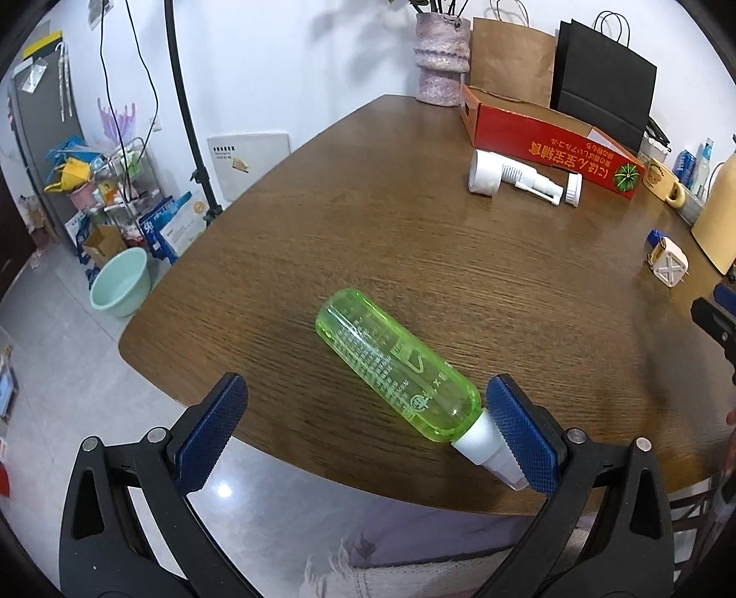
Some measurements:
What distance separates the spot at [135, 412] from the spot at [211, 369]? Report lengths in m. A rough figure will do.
1.04
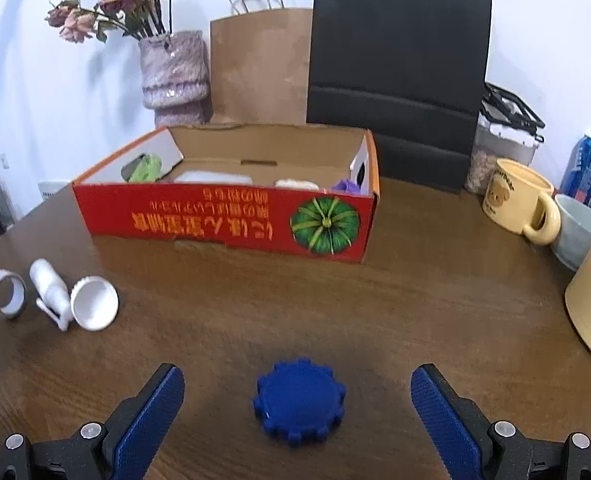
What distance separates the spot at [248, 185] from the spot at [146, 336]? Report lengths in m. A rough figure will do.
0.14
